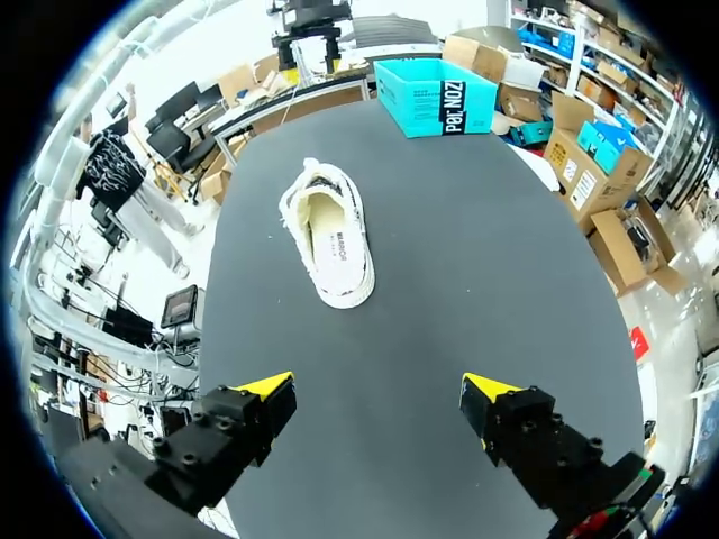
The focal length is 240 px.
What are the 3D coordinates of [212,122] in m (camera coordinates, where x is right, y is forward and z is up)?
(-1.066, 0.992, 1.076)

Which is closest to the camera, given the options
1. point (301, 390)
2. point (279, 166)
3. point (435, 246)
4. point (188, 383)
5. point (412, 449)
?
point (412, 449)

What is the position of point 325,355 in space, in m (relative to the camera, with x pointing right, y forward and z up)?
(-0.060, 0.274, -0.084)

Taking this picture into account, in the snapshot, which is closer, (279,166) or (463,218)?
(463,218)

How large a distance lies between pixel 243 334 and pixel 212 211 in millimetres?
2112

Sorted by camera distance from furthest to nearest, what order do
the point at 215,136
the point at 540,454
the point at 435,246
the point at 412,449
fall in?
1. the point at 215,136
2. the point at 435,246
3. the point at 412,449
4. the point at 540,454

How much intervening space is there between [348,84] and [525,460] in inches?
59.48

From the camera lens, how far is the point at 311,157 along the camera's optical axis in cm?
47.1

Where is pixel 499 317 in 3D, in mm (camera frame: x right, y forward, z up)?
(157, 266, -39)

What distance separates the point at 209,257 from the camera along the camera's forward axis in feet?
4.868

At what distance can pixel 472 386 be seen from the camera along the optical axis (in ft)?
0.279

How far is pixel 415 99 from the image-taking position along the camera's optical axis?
365mm

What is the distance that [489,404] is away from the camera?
0.068 metres

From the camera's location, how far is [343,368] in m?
0.264

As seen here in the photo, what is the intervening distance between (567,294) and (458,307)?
0.593 feet

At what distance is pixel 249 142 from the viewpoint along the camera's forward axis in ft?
1.973

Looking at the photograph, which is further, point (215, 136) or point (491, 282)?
point (215, 136)

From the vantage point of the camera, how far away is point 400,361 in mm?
260

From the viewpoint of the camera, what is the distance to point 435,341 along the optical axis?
10.43 inches

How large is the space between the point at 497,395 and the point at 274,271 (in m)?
0.340

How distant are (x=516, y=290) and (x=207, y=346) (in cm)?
46.8

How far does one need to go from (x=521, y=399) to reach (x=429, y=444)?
0.204 meters

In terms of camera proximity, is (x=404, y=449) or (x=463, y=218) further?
(x=463, y=218)
